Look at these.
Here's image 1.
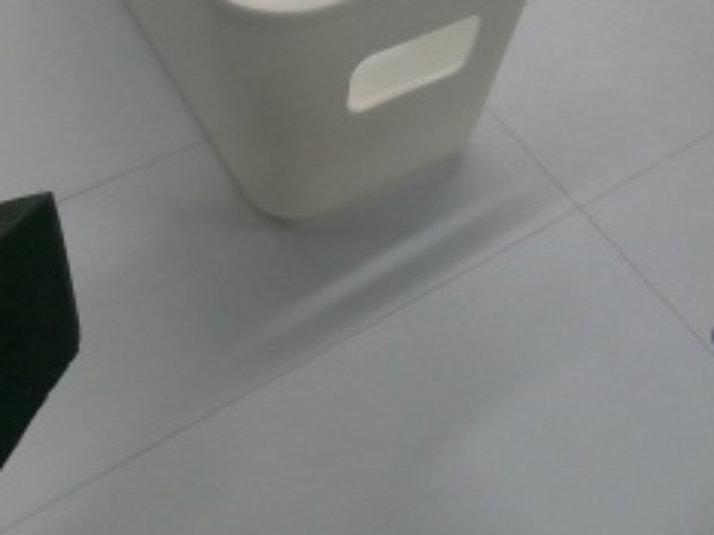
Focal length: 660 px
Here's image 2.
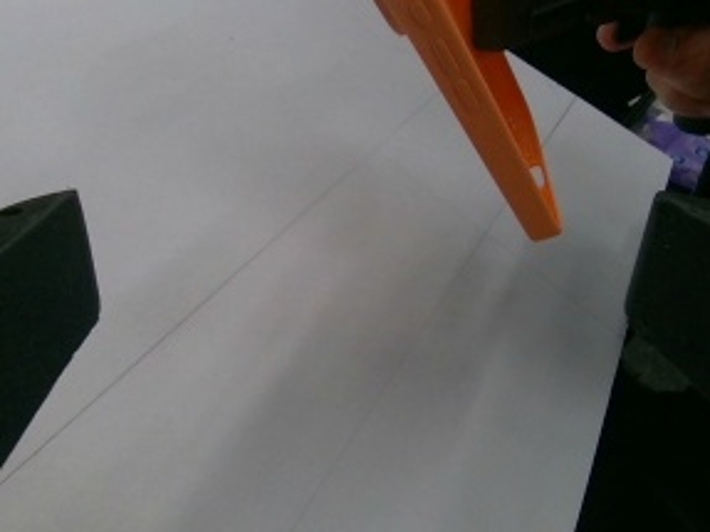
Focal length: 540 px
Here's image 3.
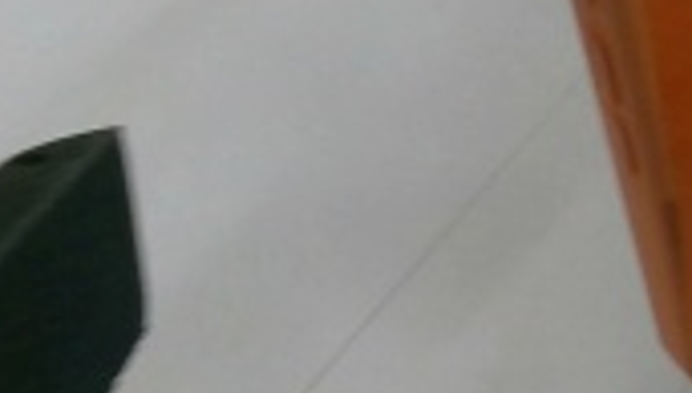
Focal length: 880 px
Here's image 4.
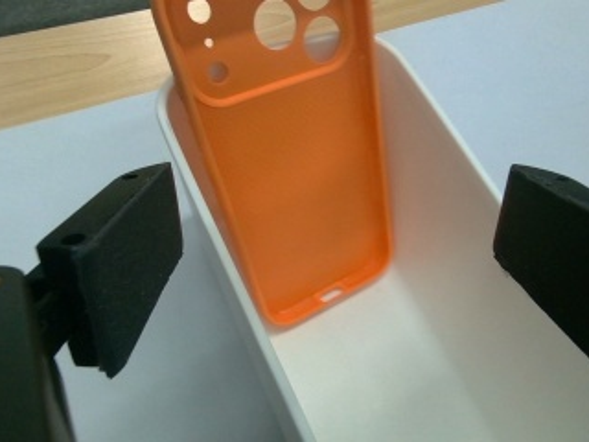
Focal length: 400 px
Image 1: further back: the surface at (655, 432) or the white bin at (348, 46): surface at (655, 432)
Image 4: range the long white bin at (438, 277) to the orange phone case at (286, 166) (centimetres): 8.6
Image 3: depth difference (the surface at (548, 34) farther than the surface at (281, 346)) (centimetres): 8.8
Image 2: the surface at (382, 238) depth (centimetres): 31.8
